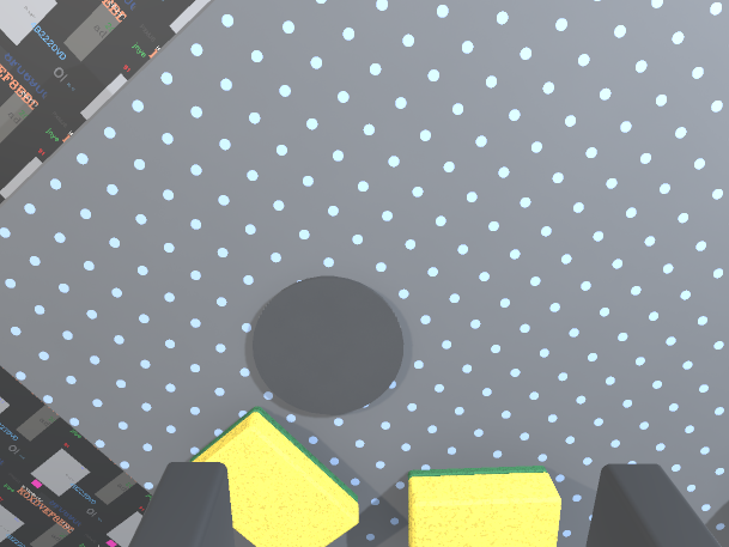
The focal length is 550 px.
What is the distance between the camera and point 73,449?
146.3cm

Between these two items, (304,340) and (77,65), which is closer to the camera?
(304,340)

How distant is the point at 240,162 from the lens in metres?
0.31

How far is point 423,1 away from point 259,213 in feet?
0.46

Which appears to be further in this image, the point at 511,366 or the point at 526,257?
the point at 511,366

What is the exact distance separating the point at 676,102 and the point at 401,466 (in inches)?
10.84

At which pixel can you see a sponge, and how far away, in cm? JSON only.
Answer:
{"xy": [280, 490], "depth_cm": 34.8}

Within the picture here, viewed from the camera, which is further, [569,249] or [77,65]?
[77,65]

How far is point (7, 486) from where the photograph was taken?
1.50 metres

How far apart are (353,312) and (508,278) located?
0.311 ft

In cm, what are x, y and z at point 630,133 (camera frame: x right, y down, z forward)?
(14.6, -7.7, 30.7)

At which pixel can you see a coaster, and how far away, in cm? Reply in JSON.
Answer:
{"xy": [328, 345], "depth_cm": 34.0}

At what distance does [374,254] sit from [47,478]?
5.116 ft

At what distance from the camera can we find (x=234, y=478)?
0.34 metres

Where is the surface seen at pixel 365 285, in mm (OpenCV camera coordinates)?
(1, 7, 332)

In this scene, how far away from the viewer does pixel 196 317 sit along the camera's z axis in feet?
1.10

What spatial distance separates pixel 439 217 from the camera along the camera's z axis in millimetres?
320

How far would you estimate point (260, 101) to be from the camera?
0.973 feet

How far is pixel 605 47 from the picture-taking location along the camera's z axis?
0.29 metres
